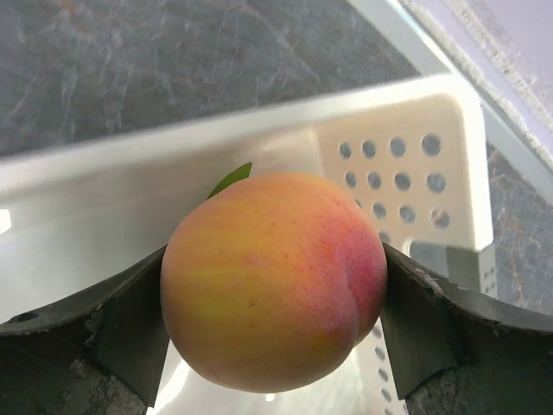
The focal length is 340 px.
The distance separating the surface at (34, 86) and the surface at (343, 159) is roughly 130 mm.
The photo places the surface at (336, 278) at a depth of 95 mm.
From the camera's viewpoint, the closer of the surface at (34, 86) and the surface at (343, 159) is the surface at (34, 86).
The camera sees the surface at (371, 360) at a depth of 194 mm.
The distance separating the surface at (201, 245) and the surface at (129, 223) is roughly 59 mm.
